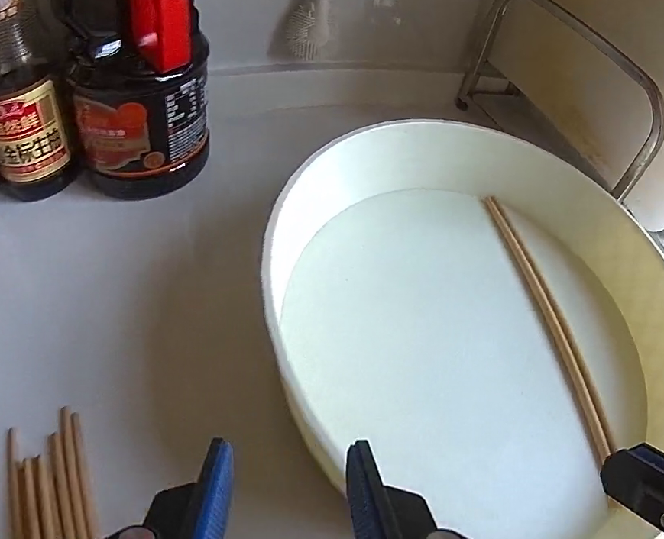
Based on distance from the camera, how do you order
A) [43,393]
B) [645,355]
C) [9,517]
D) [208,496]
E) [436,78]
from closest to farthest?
1. [208,496]
2. [9,517]
3. [43,393]
4. [645,355]
5. [436,78]

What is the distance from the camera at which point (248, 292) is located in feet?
0.969

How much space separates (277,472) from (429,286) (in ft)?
0.475

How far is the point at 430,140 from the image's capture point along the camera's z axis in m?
0.316

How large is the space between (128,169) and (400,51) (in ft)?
0.946

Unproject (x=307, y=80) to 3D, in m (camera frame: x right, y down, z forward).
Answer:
(-0.020, -0.180, 0.418)

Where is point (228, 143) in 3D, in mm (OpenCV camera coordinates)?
(-86, -110, 386)

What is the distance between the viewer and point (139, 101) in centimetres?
26.4

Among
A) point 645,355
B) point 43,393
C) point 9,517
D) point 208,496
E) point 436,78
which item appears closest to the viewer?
point 208,496

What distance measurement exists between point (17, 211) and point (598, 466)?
446mm

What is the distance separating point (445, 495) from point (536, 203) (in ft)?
0.782

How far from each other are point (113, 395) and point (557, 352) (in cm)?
27.5

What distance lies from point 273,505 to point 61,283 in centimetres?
19.7

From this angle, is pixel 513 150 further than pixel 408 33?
No

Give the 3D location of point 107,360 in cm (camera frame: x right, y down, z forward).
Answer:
(-13.1, 5.1, 24.8)

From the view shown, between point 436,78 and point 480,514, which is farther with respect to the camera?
point 436,78

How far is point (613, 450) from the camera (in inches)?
9.31

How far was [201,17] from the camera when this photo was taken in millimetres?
338

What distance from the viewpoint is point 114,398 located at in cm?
23.5

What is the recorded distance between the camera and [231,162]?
371mm

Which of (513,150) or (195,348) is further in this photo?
(513,150)

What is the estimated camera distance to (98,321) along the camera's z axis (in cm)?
26.2

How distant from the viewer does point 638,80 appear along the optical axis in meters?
0.282
